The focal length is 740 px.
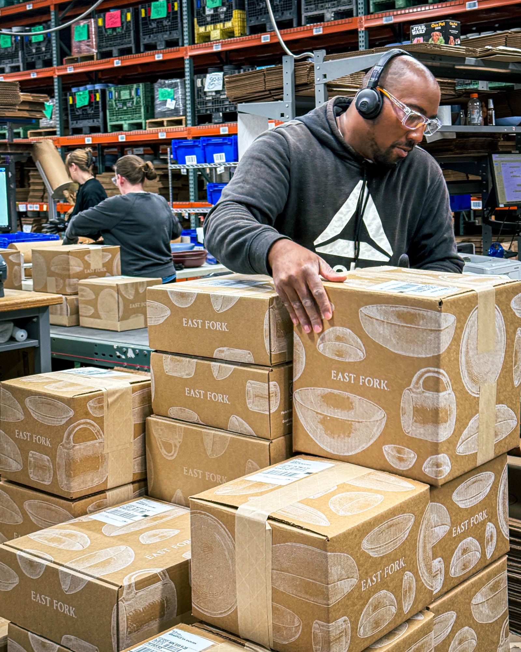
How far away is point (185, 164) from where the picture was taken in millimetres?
7055

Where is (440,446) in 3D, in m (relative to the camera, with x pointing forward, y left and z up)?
(1.15, -0.28, -0.19)

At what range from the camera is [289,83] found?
3.54 meters

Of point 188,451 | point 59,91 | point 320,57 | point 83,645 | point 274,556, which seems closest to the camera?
point 274,556

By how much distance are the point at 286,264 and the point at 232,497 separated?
1.34 ft

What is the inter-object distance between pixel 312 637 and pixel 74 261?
2497 mm

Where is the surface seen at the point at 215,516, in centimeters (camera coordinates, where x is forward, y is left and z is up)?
(114, 7, -29)

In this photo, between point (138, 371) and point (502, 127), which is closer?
point (138, 371)

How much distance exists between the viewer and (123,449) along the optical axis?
1.63 metres

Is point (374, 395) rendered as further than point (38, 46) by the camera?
No

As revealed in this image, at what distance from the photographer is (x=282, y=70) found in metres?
3.57

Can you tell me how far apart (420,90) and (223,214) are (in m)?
0.54

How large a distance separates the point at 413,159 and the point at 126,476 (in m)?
1.02

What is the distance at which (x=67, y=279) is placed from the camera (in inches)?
128

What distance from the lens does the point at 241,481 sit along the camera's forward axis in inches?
48.5

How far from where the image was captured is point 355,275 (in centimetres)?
136

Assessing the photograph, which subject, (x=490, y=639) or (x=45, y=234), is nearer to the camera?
(x=490, y=639)

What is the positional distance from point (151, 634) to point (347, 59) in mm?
2499

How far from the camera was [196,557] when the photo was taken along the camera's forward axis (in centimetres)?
119

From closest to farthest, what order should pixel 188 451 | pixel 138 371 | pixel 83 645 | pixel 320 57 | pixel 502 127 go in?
pixel 83 645 → pixel 188 451 → pixel 138 371 → pixel 320 57 → pixel 502 127

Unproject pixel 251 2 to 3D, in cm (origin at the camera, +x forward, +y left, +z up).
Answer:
(693, 8, 301)

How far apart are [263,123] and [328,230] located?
8.07ft

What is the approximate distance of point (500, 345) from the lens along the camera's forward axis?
1266 millimetres
